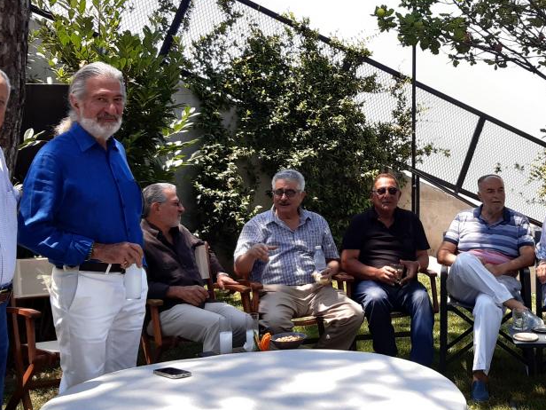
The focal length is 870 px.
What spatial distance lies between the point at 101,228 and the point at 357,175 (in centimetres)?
503

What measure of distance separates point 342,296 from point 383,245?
1.60 feet

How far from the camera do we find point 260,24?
8461 mm

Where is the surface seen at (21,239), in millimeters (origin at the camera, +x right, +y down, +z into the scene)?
(-982, 129, 3586)

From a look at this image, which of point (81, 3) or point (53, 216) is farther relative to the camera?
point (81, 3)

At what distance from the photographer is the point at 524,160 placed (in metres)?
8.87

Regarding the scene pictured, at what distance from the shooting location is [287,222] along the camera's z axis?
547 centimetres

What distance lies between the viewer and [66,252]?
350cm

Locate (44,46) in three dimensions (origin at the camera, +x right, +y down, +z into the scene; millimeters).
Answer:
(-1731, -1213, 6807)

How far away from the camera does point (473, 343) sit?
528cm

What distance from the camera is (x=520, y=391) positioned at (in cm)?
501

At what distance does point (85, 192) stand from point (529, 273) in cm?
325

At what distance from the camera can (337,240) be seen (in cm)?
860

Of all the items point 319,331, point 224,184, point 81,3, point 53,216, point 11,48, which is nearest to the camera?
point 53,216

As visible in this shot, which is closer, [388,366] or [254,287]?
[388,366]

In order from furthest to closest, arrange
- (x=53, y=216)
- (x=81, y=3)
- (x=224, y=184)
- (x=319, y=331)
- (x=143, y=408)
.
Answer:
1. (x=224, y=184)
2. (x=81, y=3)
3. (x=319, y=331)
4. (x=53, y=216)
5. (x=143, y=408)

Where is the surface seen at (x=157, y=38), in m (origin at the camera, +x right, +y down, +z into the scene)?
(-0.97, -1.41, 7.44)

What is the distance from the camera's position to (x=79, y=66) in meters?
6.51

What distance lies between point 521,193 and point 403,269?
3802mm

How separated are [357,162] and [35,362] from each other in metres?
4.57

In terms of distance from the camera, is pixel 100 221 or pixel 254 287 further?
pixel 254 287

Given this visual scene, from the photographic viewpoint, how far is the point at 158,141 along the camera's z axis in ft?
22.1

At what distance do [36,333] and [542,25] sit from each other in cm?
385
